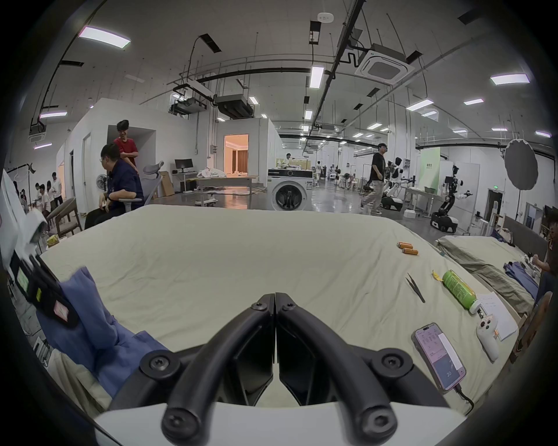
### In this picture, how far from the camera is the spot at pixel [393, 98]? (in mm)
roughly 4440 millimetres

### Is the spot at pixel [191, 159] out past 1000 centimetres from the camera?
no

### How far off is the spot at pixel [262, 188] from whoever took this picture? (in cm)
roughly 656.8 centimetres

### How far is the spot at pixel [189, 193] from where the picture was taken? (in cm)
roughly 543.9 centimetres

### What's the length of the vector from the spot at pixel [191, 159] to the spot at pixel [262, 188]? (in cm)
roughly 312.8 centimetres

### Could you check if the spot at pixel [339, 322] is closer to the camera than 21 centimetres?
no

